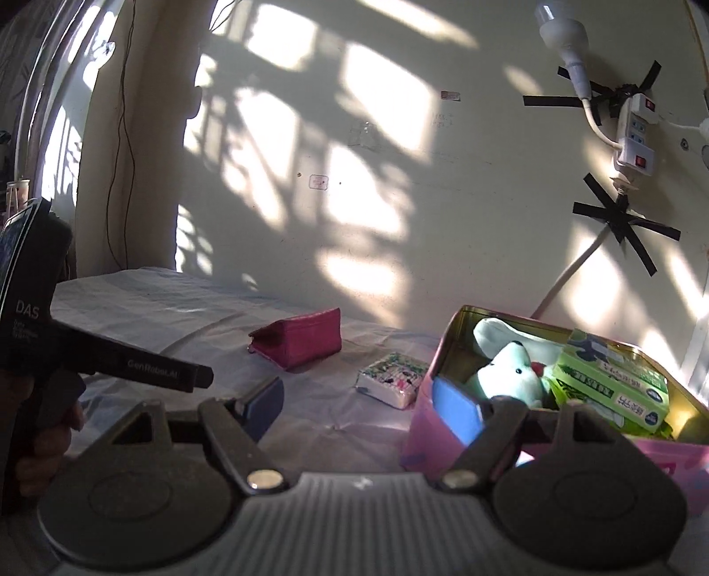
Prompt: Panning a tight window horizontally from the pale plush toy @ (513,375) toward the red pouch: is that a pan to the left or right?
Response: left

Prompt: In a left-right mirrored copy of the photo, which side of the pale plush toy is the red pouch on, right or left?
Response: right

